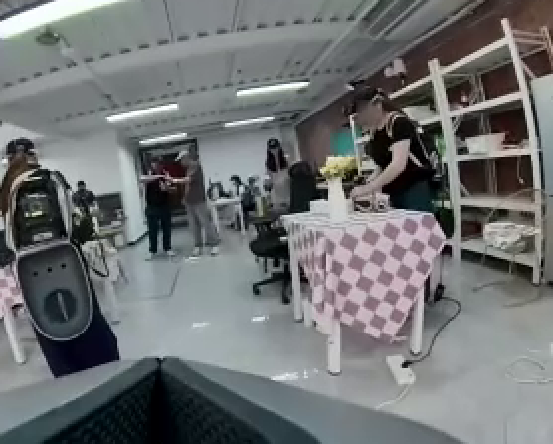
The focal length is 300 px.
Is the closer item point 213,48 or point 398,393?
point 398,393

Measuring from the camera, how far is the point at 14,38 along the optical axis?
1894 millimetres

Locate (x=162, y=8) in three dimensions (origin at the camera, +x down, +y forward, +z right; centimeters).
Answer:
(-212.6, 245.1, -97.0)

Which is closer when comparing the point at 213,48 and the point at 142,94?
the point at 213,48

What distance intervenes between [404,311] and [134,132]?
4945 millimetres

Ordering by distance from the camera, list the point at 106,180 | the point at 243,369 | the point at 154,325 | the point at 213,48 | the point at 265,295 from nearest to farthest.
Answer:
the point at 243,369, the point at 154,325, the point at 265,295, the point at 213,48, the point at 106,180

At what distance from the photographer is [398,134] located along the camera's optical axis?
1911 millimetres

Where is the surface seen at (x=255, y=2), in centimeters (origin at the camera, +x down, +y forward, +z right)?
(-228.7, 282.8, -6.9)

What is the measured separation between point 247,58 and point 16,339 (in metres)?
4.476

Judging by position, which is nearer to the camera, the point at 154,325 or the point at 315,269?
the point at 315,269

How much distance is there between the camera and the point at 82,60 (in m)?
2.745

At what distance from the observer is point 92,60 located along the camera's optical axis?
2946 mm

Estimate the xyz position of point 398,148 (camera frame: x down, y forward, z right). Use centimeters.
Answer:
(-43.9, 190.8, 76.5)

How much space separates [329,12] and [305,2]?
1.499 feet

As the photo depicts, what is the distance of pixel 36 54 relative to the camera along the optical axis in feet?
7.649

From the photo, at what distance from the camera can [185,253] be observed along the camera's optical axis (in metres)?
4.751

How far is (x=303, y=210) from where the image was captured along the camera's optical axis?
2756 millimetres

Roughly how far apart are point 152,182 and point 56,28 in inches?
105.13

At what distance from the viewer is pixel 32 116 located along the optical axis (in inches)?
142.77

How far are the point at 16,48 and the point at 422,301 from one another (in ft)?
13.362

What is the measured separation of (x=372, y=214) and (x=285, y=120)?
4.277 metres

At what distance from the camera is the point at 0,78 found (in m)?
2.419

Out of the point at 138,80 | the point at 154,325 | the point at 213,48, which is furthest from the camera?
the point at 138,80
